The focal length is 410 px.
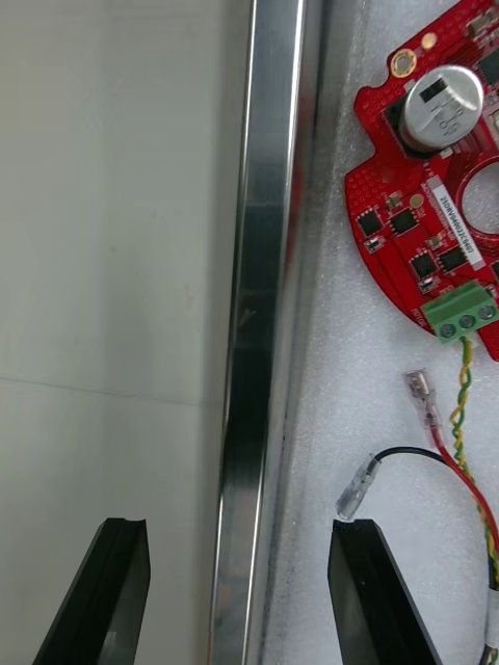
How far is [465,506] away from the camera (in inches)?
5.31

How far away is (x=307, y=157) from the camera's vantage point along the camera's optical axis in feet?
0.349

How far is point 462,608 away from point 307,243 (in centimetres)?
14.0

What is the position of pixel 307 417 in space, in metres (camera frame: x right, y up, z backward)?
(0.021, -0.027, -0.132)

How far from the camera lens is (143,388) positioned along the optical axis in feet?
0.455

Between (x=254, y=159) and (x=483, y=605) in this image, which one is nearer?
(x=254, y=159)

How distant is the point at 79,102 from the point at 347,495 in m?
0.148

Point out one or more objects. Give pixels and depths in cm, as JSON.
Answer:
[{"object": "circuit board", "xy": [437, 197], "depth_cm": 10.8}]

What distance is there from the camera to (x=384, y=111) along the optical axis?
10.4 centimetres

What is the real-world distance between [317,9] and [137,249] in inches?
3.05

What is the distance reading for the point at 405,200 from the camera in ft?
0.360

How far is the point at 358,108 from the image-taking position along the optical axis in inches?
4.17

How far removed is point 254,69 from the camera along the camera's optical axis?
0.301 ft

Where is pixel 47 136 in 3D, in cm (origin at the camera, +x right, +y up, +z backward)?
(-5.7, 5.8, -12.0)

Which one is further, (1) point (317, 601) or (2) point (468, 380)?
(1) point (317, 601)

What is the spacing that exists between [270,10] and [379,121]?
37mm

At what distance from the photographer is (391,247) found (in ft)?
0.374

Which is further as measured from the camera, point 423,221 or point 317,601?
point 317,601
